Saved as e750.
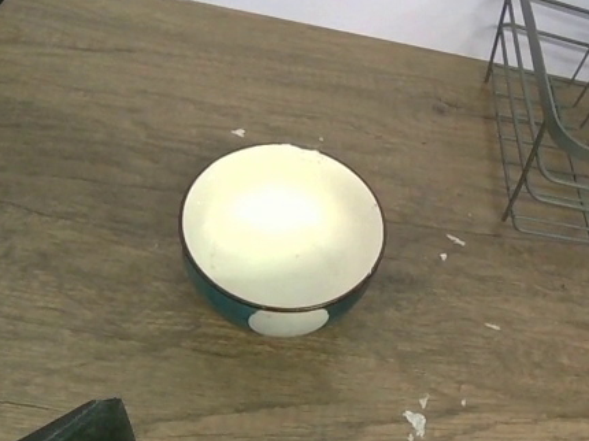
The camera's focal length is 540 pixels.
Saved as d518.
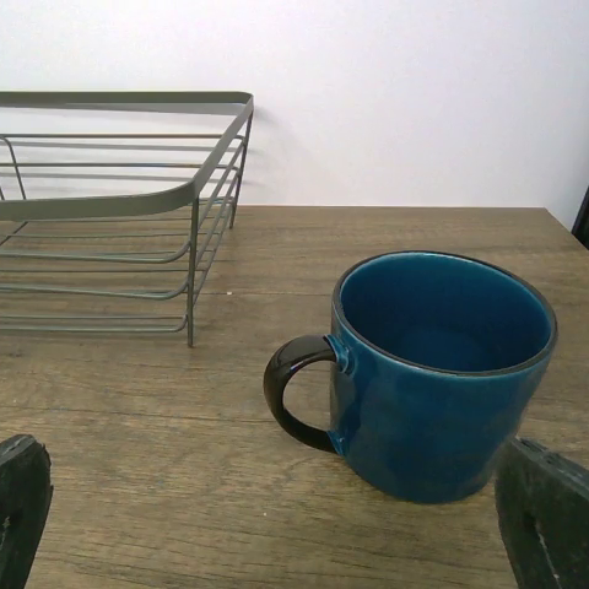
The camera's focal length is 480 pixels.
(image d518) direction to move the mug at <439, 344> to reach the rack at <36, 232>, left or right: left
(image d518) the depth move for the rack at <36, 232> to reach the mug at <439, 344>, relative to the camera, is closer
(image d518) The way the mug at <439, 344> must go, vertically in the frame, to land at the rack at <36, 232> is up.
